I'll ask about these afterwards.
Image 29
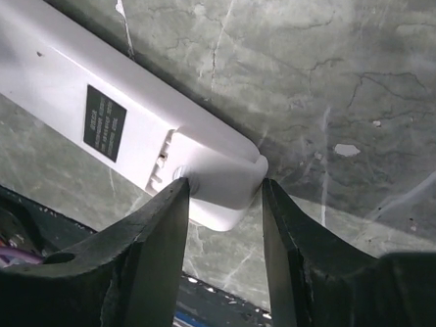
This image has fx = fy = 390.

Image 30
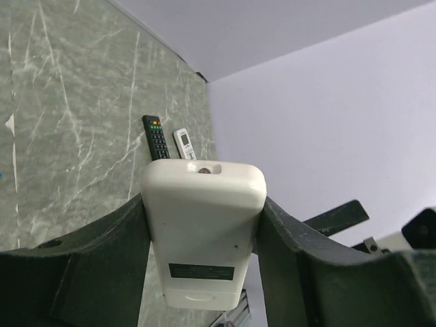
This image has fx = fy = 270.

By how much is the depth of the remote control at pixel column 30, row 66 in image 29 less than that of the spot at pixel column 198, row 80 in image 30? 716 mm
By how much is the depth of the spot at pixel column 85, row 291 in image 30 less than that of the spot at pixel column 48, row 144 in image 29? 167 mm
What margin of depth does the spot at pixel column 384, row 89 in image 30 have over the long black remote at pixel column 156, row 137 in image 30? 147 mm
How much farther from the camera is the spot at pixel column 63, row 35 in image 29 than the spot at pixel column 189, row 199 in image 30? 22 mm
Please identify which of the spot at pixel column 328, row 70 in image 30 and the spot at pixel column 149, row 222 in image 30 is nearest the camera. the spot at pixel column 149, row 222 in image 30
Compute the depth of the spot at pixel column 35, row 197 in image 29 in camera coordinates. 301 mm
